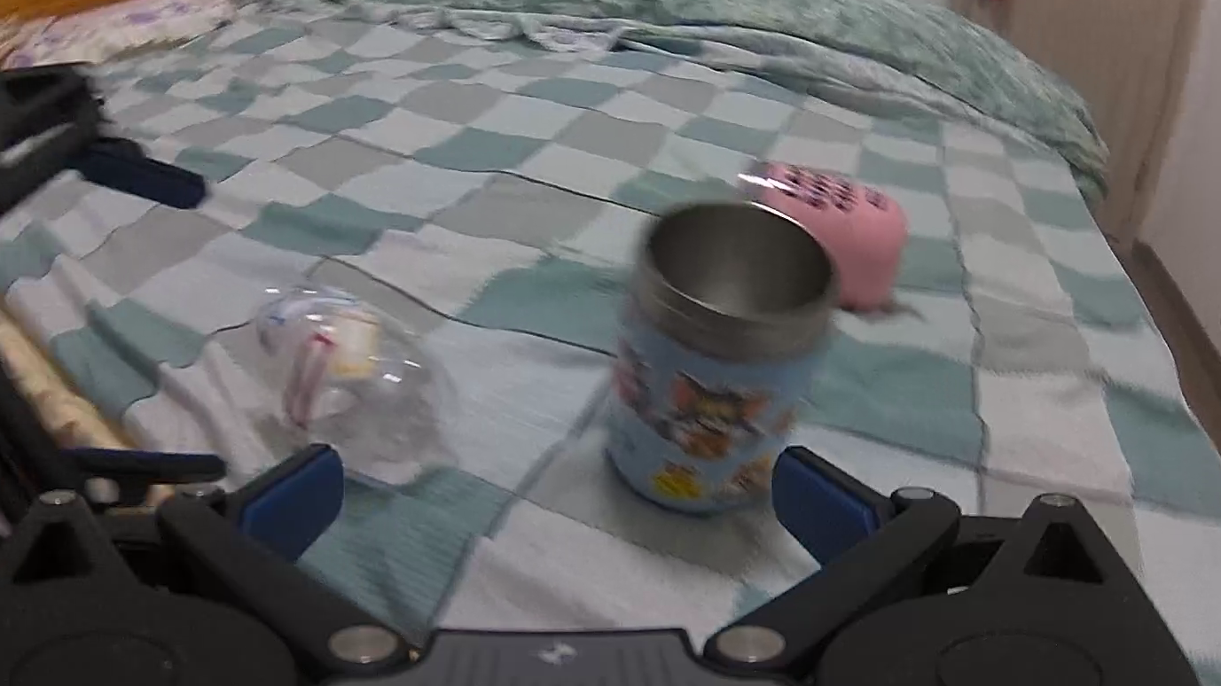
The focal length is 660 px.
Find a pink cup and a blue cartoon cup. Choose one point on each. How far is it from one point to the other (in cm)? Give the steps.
Pink cup: at (860, 225), depth ≈ 36.2 cm
Blue cartoon cup: at (708, 393), depth ≈ 20.8 cm
Offset across the image ≈ 14.6 cm
Depth offset = 36.2 - 20.8 = 15.4 cm
Distance = sqrt(offset across the image^2 + depth offset^2) = sqrt(14.6^2 + 15.4^2) = 21.2 cm
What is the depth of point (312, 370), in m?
0.218
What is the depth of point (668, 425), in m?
0.223
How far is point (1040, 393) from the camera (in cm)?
29.6
